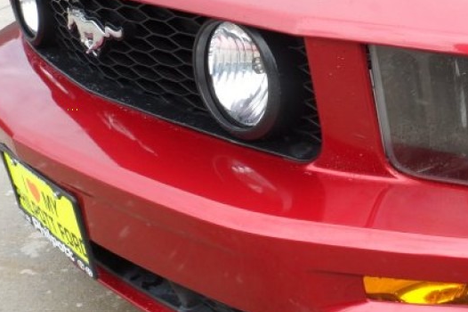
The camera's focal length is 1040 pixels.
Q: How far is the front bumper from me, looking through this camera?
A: 146cm
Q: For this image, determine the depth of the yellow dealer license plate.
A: 187cm
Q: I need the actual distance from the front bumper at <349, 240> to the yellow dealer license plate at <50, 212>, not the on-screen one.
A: 68cm
